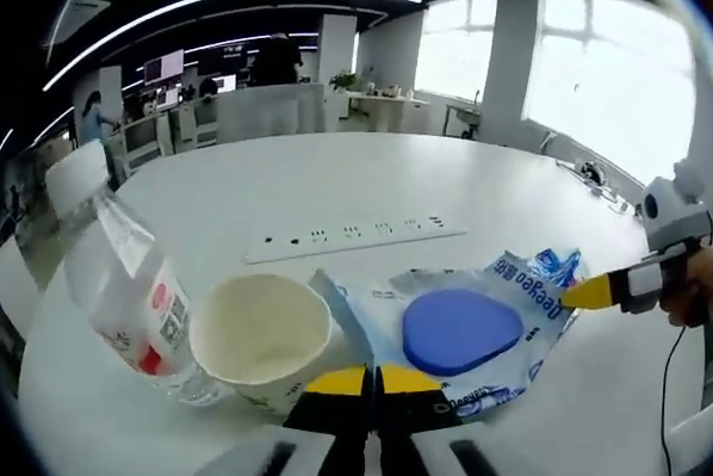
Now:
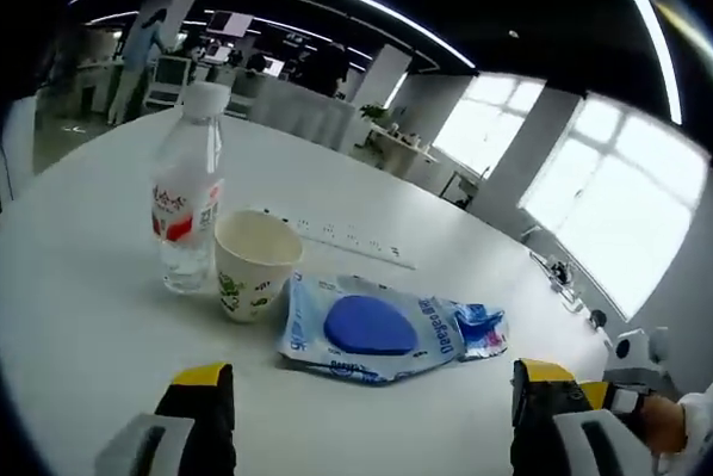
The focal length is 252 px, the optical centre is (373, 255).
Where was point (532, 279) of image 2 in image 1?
[570, 191]
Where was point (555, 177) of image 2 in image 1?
[547, 78]
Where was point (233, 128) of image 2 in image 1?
[204, 159]
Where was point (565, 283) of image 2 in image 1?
[601, 183]
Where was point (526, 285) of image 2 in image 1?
[568, 200]
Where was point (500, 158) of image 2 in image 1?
[485, 77]
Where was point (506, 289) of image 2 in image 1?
[554, 213]
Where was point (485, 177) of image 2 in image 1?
[479, 100]
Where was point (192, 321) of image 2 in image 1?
[234, 436]
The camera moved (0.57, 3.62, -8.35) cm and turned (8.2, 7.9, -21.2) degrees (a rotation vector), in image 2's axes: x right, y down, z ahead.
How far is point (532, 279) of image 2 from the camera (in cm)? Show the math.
Same point in image 1: (570, 191)
Lens distortion: too large to triangulate
Depth by eye ≈ 83.3 cm
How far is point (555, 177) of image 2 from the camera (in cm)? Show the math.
Same point in image 1: (547, 78)
Lens distortion: too large to triangulate
Depth by eye ≈ 206.1 cm
